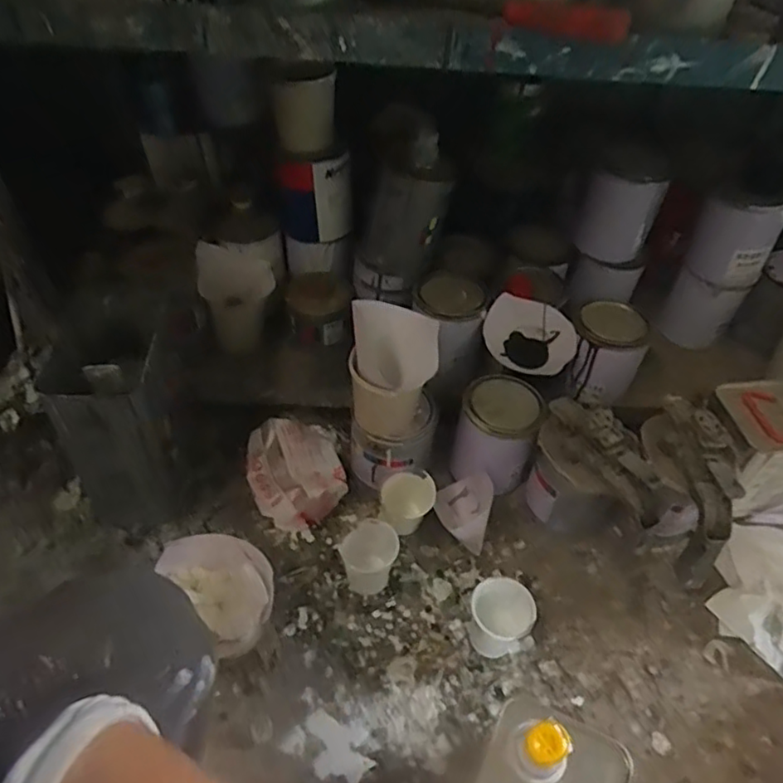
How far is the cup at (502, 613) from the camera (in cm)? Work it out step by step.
Endpoints: (499, 576), (499, 658)
Physical size ≈ 9.3 cm
Size in the image = 658 - 576 = 82 px
Focal length ≈ 620 px
Distance = focal length × physical size / size in the image = 620 × 9.3 / 82 = 70.3 cm
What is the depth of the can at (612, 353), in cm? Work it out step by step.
Endpoints: (607, 301), (607, 406)
Physical size ≈ 14.7 cm
Size in the image = 406 - 301 = 105 px
Distance = focal length × physical size / size in the image = 620 × 14.7 / 105 = 86.8 cm
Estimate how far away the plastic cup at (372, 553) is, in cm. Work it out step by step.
Endpoints: (368, 518), (368, 596)
Physical size ≈ 9.4 cm
Size in the image = 596 - 518 = 78 px
Distance = focal length × physical size / size in the image = 620 × 9.4 / 78 = 74.7 cm
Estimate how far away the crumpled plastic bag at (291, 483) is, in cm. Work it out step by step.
Endpoints: (294, 419), (294, 532)
Physical size ≈ 15.1 cm
Size in the image = 532 - 419 = 113 px
Distance = focal length × physical size / size in the image = 620 × 15.1 / 113 = 82.8 cm
